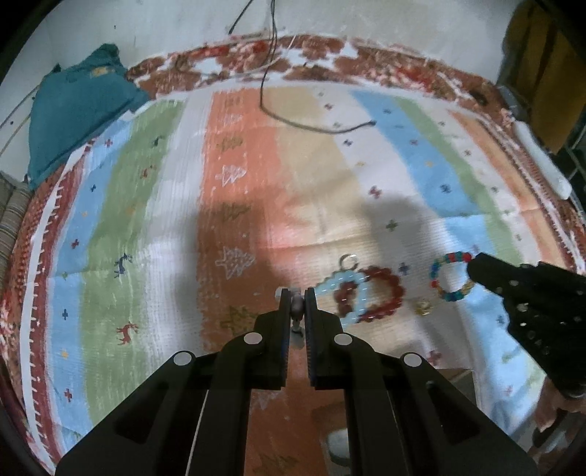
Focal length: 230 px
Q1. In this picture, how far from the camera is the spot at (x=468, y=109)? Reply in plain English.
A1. The spot at (x=468, y=109) has a depth from the camera of 0.546 m.

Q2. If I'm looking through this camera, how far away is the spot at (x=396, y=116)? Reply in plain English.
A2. The spot at (x=396, y=116) lies at roughly 0.409 m from the camera.

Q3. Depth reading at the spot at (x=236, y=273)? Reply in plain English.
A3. The camera sees the spot at (x=236, y=273) at a depth of 0.225 m.

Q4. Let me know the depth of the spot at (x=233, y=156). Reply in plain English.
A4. The z-distance from the camera to the spot at (x=233, y=156) is 0.304 m.

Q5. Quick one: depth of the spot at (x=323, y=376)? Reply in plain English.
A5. From the viewpoint of this photo, the spot at (x=323, y=376) is 0.064 m away.

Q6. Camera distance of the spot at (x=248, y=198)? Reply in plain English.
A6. From the viewpoint of this photo, the spot at (x=248, y=198) is 0.271 m away.

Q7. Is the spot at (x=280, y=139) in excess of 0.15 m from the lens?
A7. Yes

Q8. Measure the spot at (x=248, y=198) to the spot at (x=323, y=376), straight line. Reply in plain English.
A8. The vector from the spot at (x=248, y=198) to the spot at (x=323, y=376) has a length of 0.239 m.

